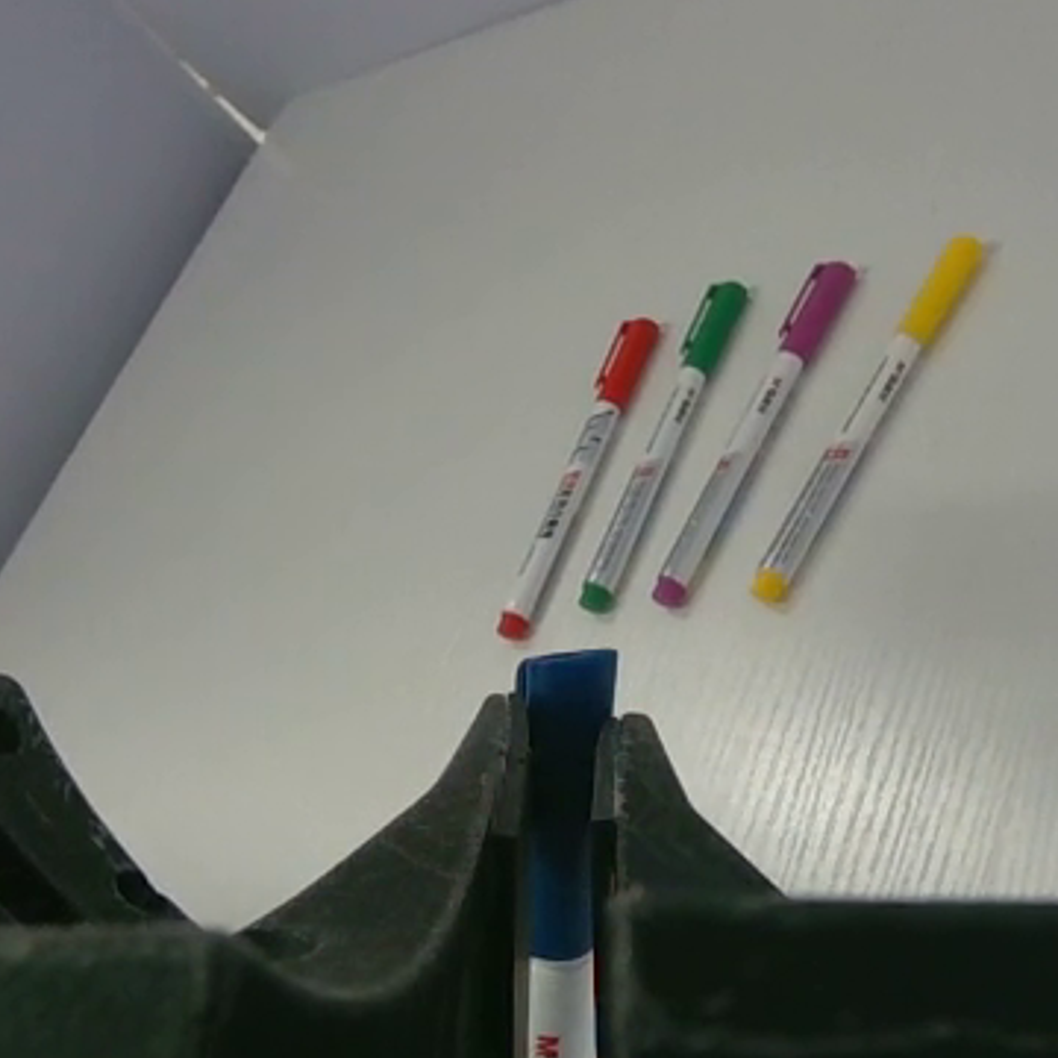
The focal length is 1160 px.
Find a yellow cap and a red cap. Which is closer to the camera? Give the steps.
Yellow cap: at (962, 257), depth ≈ 38.2 cm
Red cap: at (636, 345), depth ≈ 45.3 cm
Comparison: 38.2 < 45.3
Answer: yellow cap
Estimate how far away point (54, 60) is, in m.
0.76
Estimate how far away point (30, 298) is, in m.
0.75
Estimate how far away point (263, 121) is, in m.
0.86
